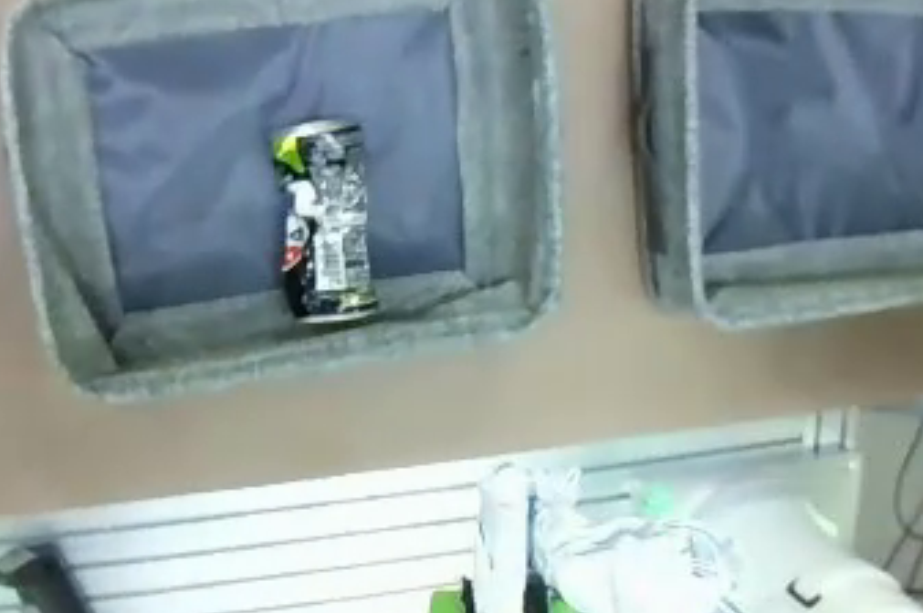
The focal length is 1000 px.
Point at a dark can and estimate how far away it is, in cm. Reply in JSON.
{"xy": [319, 157], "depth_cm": 53.0}
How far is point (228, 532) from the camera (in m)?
0.792
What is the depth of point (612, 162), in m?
0.619
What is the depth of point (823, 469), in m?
0.889
